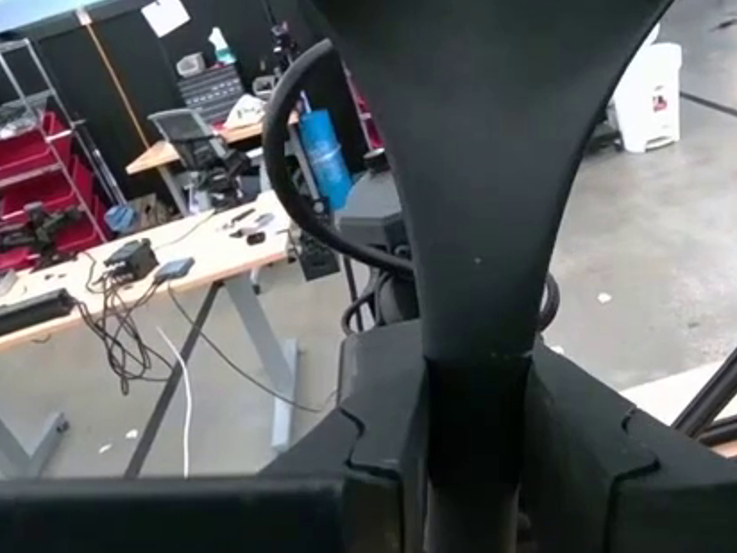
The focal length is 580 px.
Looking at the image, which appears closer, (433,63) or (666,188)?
(433,63)

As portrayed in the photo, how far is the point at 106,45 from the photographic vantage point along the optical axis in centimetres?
457.3

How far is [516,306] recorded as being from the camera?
0.09m

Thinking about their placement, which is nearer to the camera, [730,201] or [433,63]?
[433,63]

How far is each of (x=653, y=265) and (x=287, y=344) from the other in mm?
1765

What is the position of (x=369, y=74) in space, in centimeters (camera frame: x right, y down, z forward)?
(0.0, -2.6, 7.5)

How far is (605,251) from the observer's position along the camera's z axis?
9.156 ft

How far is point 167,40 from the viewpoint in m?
4.58

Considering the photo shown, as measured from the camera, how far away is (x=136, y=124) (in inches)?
187.71

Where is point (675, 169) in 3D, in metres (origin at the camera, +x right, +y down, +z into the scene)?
(1.846, -0.645, 3.313)

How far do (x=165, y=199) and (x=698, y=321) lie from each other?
407.1 centimetres

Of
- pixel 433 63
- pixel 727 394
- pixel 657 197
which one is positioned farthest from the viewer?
pixel 657 197

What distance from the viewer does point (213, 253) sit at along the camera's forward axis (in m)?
2.05

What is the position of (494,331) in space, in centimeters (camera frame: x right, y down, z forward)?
(1.9, 0.8, 8.7)

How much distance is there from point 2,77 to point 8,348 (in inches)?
135.85

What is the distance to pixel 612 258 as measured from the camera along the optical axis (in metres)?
2.71

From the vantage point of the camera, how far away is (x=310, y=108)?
4429 mm

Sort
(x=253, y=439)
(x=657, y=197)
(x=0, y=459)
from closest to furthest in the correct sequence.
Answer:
(x=253, y=439), (x=0, y=459), (x=657, y=197)

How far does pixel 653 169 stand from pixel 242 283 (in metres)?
2.57

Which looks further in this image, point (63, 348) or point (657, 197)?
point (63, 348)

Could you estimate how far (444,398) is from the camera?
0.09 m

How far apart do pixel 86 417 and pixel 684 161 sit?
11.827 feet

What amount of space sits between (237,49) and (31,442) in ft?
10.37
